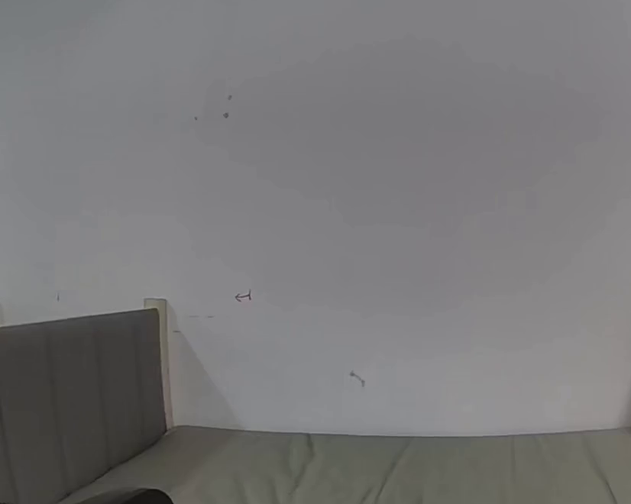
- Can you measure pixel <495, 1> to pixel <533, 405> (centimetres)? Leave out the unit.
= 127.3
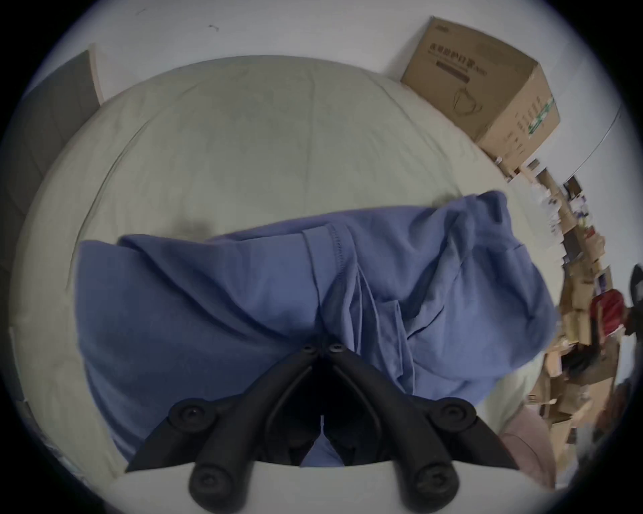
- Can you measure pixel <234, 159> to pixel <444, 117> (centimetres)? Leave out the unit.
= 76.9
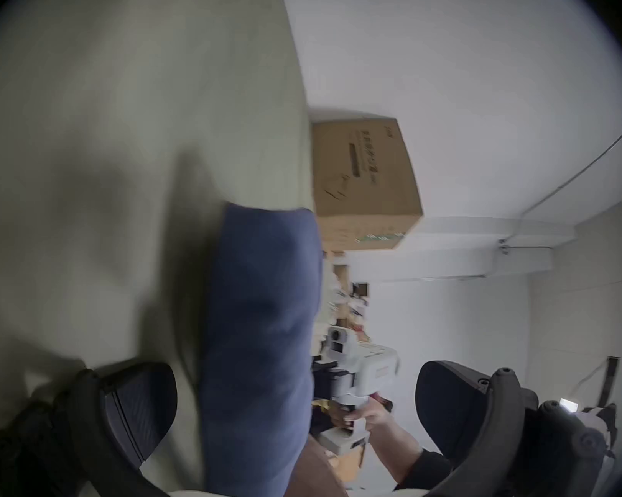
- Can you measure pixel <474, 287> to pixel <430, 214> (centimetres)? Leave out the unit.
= 188.1
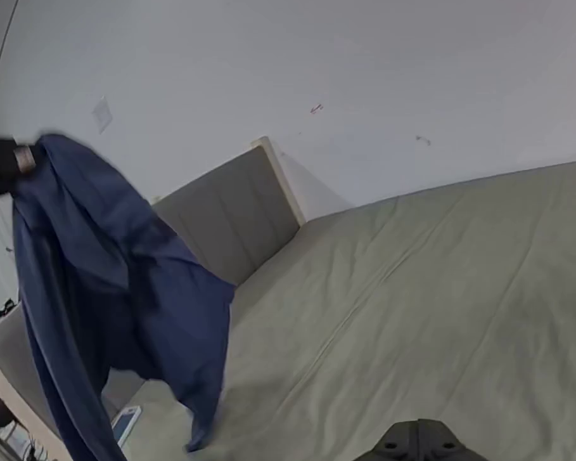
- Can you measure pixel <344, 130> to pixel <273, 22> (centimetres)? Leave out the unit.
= 49.1
